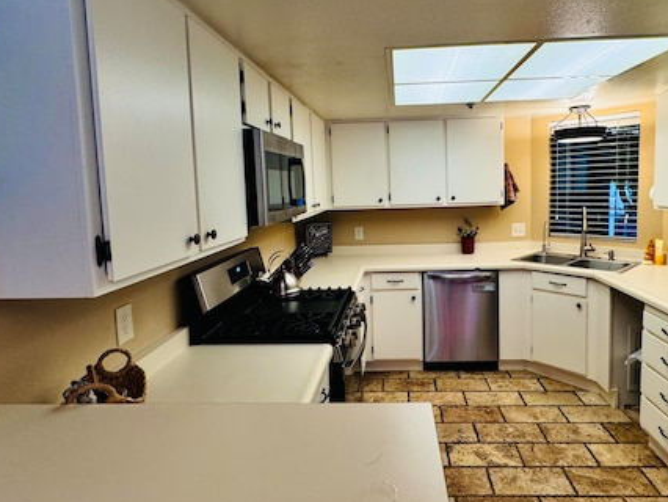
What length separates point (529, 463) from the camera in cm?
237

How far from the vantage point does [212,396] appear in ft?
4.98

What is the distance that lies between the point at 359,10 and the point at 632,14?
99 centimetres

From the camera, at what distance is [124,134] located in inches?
42.9

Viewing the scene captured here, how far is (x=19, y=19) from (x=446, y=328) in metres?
3.28

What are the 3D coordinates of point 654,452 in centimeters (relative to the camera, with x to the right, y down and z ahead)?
(186, 116, 236)

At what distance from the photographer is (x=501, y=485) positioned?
2.23 metres

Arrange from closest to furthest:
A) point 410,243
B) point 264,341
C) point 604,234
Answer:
point 264,341
point 604,234
point 410,243

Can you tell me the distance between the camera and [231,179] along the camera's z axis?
1.72m

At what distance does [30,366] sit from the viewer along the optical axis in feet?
4.24

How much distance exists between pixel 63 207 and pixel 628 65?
2.54 meters

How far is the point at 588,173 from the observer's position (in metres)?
3.42

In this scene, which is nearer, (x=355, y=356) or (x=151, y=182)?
(x=151, y=182)

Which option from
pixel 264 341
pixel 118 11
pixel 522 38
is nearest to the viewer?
pixel 118 11

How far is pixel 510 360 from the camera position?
3535 millimetres

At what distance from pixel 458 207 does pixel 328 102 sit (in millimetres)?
1728

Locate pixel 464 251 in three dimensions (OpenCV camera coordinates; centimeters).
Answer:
(125, 0, 394)

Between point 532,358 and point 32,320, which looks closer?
point 32,320

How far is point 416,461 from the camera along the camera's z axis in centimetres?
87

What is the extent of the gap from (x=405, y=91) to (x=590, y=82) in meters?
1.12

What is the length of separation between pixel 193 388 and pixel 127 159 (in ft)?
2.79

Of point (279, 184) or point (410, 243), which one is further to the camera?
point (410, 243)

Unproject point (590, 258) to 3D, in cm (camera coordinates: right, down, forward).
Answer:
(219, 6, 341)
